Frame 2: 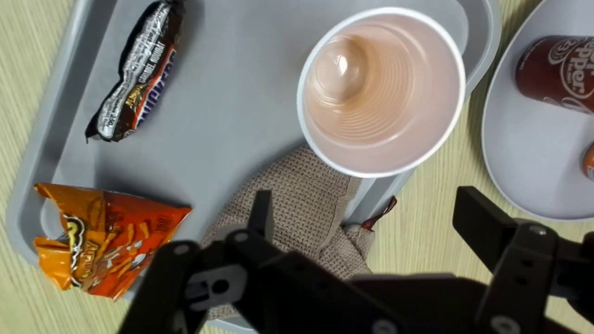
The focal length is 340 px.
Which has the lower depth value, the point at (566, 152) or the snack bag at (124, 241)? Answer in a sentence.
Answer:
Of the point at (566, 152) and the snack bag at (124, 241), the camera is closer to the snack bag at (124, 241).
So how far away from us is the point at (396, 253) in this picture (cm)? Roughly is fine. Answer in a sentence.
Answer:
The estimated depth of the point at (396, 253) from the camera is 38 centimeters.
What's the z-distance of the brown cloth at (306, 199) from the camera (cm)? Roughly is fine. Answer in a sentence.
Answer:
From where the picture was taken, the brown cloth at (306, 199) is about 30 centimeters away.
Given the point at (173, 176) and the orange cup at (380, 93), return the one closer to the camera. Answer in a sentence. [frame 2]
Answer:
Of the point at (173, 176) and the orange cup at (380, 93), the shallower in depth is the orange cup at (380, 93).
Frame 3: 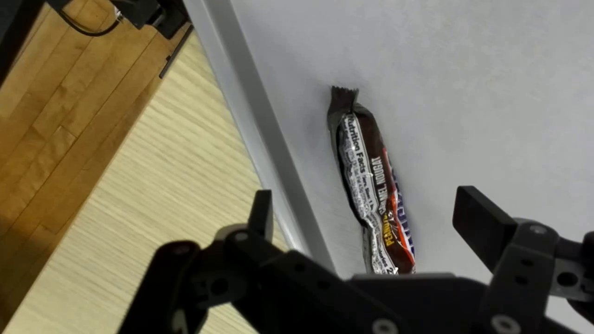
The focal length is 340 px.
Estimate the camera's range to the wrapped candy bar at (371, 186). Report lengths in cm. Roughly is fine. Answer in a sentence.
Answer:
In this image, the depth of the wrapped candy bar at (371, 186) is roughly 18 centimeters.
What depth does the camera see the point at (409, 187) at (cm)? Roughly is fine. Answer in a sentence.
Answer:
Along the camera's viewing axis, the point at (409, 187) is 21 centimeters out.
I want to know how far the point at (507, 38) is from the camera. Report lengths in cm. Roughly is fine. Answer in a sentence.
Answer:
In this image, the depth of the point at (507, 38) is roughly 19 centimeters.
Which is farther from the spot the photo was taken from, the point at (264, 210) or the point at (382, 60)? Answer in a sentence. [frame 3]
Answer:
Of the pair the point at (264, 210) and the point at (382, 60), the one farther out is the point at (382, 60).
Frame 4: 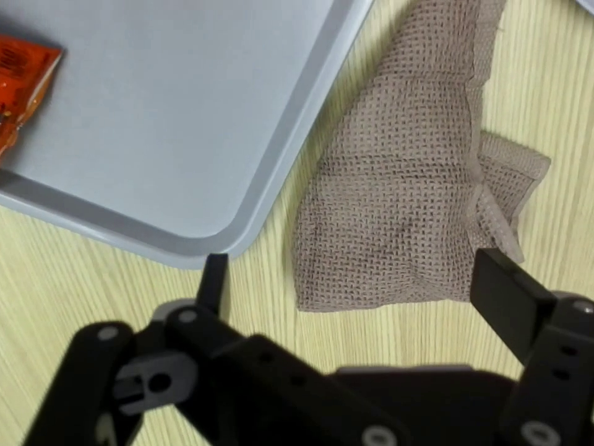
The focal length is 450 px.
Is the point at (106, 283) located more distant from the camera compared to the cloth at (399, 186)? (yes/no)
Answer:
yes
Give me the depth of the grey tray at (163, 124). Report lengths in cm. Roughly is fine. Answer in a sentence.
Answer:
From where the picture was taken, the grey tray at (163, 124) is about 31 centimeters away.
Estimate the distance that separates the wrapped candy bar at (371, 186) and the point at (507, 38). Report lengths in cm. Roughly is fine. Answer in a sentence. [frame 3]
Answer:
The Euclidean distance from the wrapped candy bar at (371, 186) to the point at (507, 38) measures 11 centimeters.
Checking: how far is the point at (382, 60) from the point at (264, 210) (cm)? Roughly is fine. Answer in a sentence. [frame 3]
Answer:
The distance of the point at (382, 60) from the point at (264, 210) is about 11 centimeters.
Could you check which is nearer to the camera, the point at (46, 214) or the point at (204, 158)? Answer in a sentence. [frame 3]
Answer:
In the comparison between the point at (46, 214) and the point at (204, 158), the closer to the camera is the point at (204, 158).
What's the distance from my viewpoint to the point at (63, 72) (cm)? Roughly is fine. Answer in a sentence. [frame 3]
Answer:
The distance from the camera to the point at (63, 72) is 91 centimeters.
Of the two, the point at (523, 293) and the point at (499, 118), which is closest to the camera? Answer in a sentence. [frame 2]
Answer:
Comparing the point at (523, 293) with the point at (499, 118), the nearer to the camera is the point at (523, 293).
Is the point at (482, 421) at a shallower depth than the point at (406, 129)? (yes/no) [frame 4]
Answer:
yes
